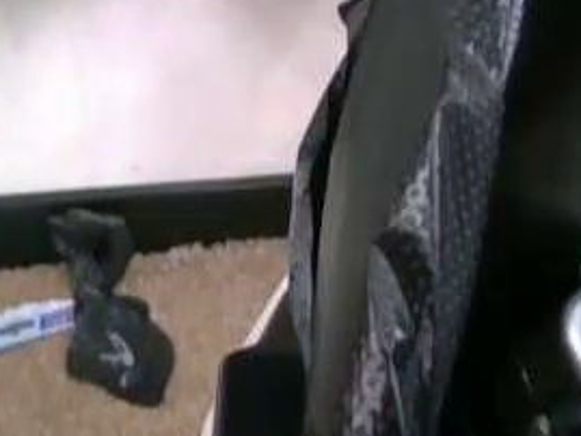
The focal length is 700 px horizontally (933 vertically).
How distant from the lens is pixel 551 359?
0.149 metres

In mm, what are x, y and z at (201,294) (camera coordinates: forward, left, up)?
(602, 75, -51)

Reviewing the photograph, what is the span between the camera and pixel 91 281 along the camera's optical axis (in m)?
0.562

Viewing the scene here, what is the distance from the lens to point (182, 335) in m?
0.570

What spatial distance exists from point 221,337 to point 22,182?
182 millimetres

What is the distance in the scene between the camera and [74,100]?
1.710ft

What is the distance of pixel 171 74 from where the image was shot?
0.544 metres

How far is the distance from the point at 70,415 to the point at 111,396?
33 millimetres

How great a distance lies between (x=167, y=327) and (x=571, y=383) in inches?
17.96

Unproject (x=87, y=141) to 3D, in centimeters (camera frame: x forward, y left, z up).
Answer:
(54.3, 15.6, 4.3)

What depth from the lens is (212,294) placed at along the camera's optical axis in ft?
1.984

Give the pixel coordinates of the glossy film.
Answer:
[402,361]

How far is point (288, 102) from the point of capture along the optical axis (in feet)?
1.967

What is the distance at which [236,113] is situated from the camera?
58.5cm
